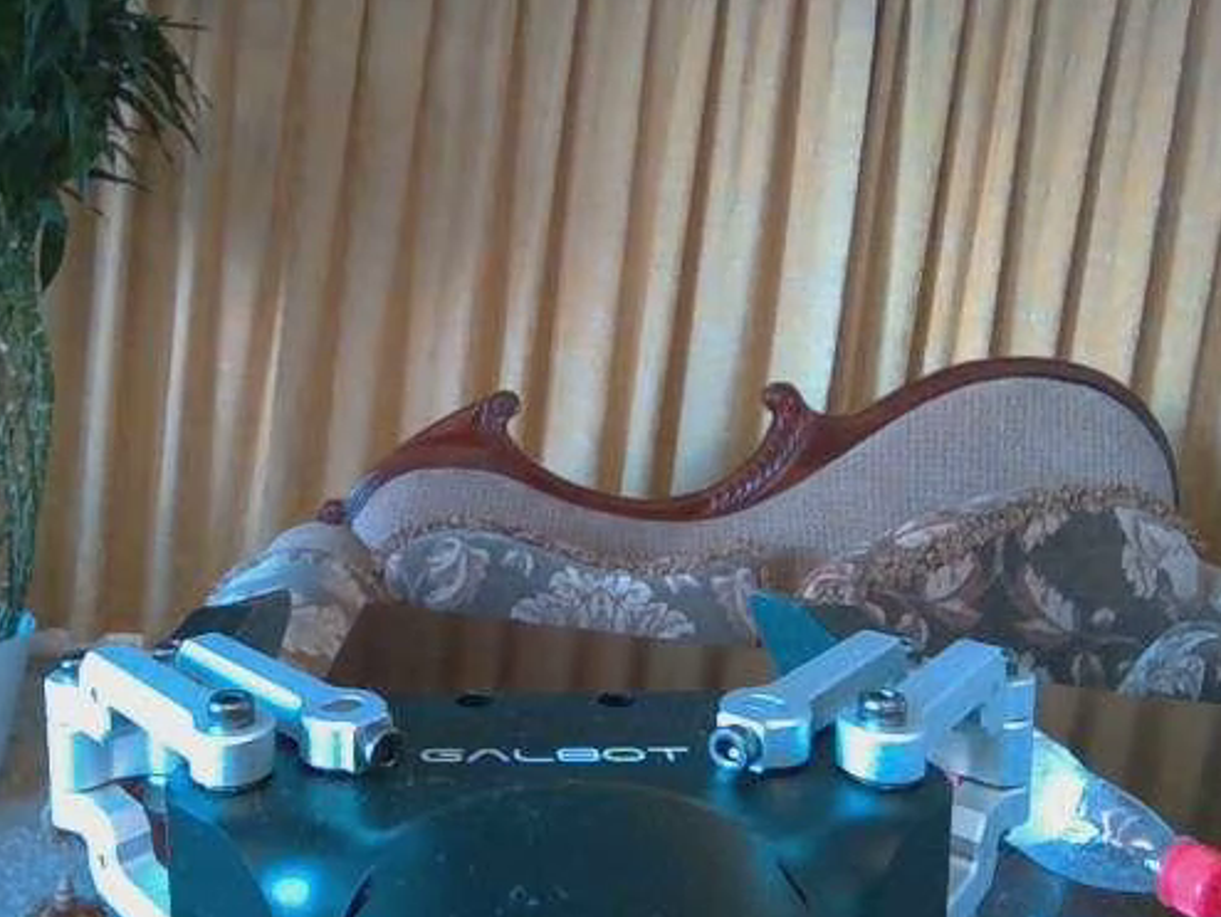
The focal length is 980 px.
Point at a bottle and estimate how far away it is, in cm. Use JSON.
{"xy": [1093, 834], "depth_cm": 47.8}
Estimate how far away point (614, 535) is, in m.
1.875
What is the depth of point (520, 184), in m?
2.461
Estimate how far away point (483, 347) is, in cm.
249.3
